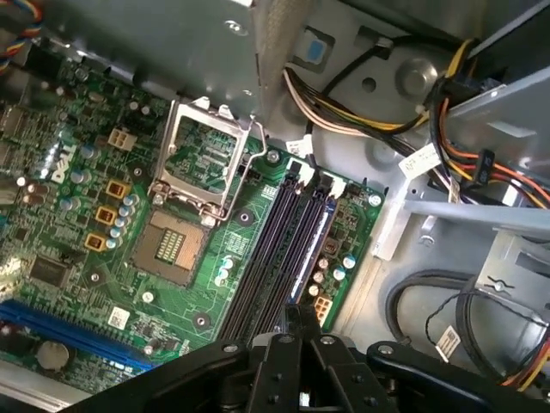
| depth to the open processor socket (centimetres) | 22.2 |
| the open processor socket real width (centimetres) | 4.0 |
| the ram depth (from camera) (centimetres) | 20.5 |
